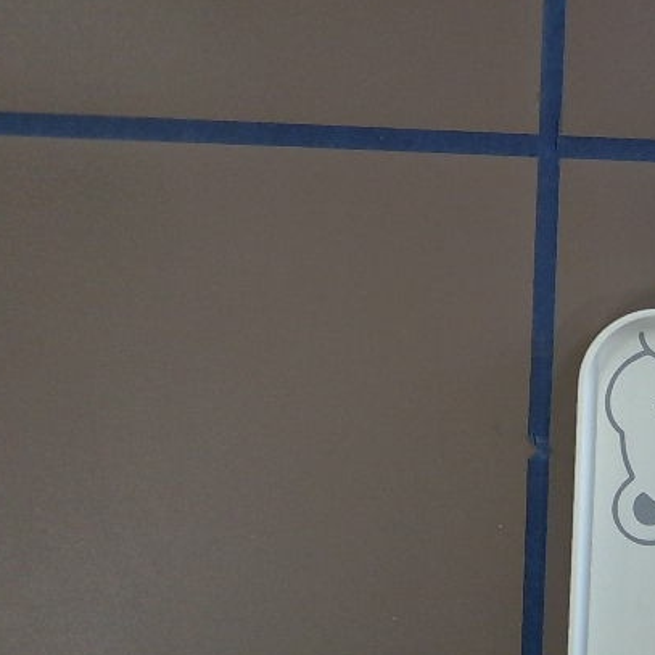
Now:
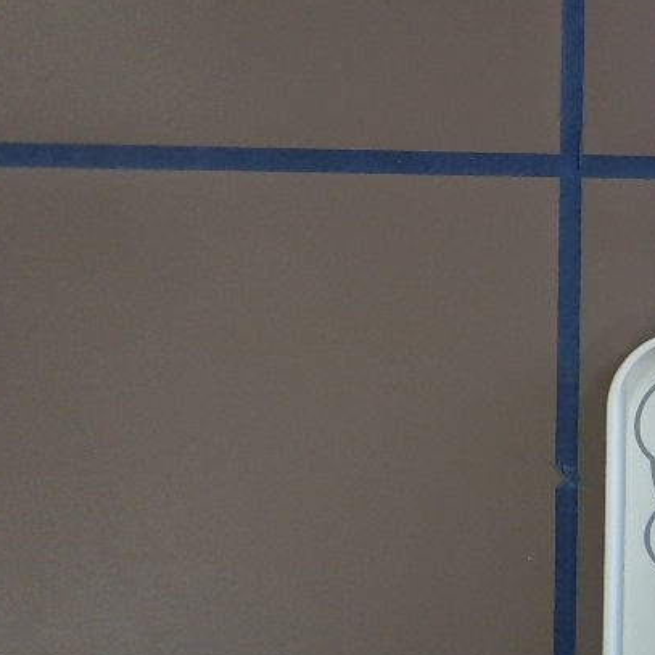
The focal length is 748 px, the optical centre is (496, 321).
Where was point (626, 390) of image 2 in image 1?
[598, 365]
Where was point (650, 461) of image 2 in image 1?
[620, 435]
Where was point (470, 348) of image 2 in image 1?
[447, 322]
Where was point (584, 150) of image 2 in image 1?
[563, 131]
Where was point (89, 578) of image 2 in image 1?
[75, 536]
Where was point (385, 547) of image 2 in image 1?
[361, 513]
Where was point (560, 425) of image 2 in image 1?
[534, 399]
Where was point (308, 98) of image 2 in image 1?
[293, 74]
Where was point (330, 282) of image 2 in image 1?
[312, 254]
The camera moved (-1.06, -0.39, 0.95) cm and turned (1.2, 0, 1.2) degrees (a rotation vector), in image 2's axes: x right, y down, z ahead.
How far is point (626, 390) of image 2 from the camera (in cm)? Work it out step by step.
In image 1: (598, 365)
Lens distortion: small
With the camera's turn undone = (598, 365) rotated by (-1.2, 0, -1.2) degrees = (599, 379)
Disparity in x = 599 − 626 = -27 px
Pixels from centre = 599 − 496 = 103 px
Depth = (focal length × move right − pixels from centre × move ahead) / disparity = (748 × (-1.06) − 103 × 0.95) / (-27) = (-792.88 − 97.85) / (-27) = -890.73 / (-27) = 33.0 cm
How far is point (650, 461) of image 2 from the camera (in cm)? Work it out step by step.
In image 1: (620, 435)
Lens distortion: small
With the camera's turn undone = (620, 435) rotated by (-1.2, 0, -1.2) degrees = (623, 448)
Disparity in x = 623 − 650 = -27 px
Pixels from centre = 623 − 496 = 127 px
Depth = (focal length × move right − pixels from centre × move ahead) / disparity = (748 × (-1.06) − 127 × 0.95) / (-27) = (-792.88 − 120.65) / (-27) = -913.53 / (-27) = 33.8 cm
